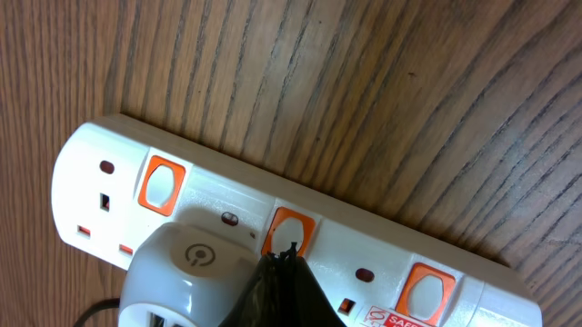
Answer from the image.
the white socket strip along-axis distance ahead of gripper:
3cm.
the white socket strip lateral offset from the gripper axis:
8cm left.
